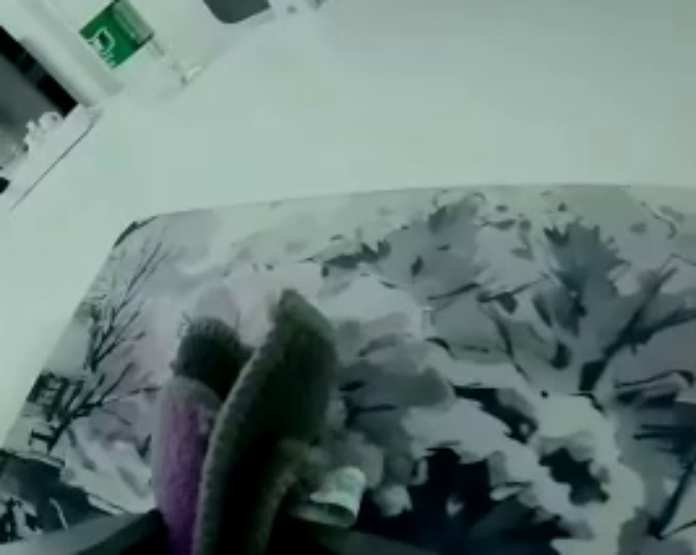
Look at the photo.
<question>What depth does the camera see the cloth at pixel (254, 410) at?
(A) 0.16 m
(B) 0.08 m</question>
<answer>B</answer>
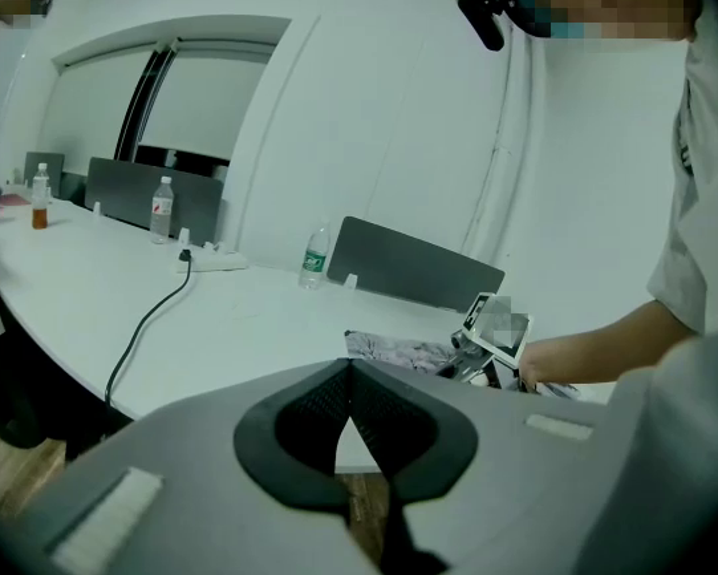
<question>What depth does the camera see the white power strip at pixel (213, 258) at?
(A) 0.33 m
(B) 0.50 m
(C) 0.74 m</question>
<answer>B</answer>
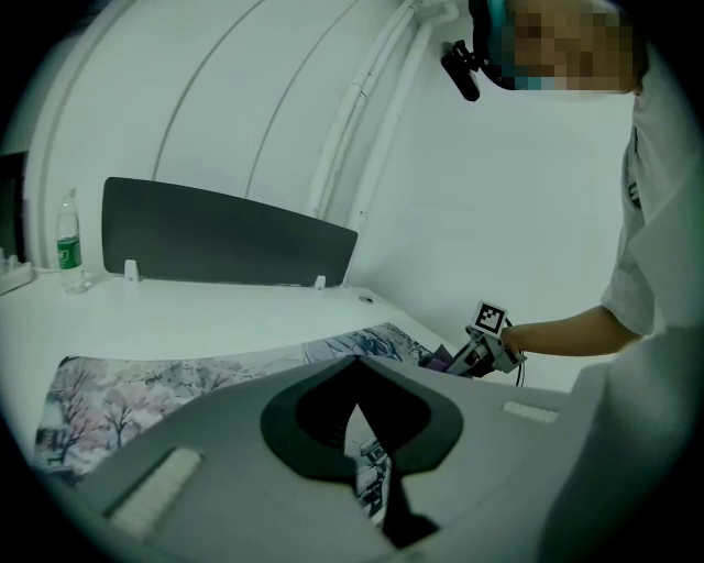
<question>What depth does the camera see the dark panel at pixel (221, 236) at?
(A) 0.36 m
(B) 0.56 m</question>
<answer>A</answer>
